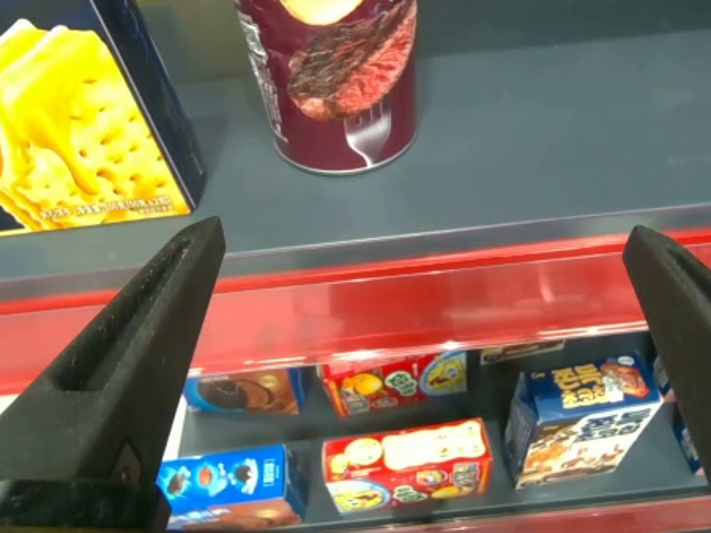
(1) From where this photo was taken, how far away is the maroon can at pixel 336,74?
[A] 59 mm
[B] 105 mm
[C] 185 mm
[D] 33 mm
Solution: [C]
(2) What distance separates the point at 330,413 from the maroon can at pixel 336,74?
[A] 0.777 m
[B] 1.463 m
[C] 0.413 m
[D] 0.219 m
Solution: [C]
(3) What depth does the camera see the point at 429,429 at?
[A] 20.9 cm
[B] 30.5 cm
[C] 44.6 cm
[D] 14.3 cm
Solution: [C]
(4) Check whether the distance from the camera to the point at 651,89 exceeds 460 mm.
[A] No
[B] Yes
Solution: [A]
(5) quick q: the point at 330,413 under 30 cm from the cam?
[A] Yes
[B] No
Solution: [B]
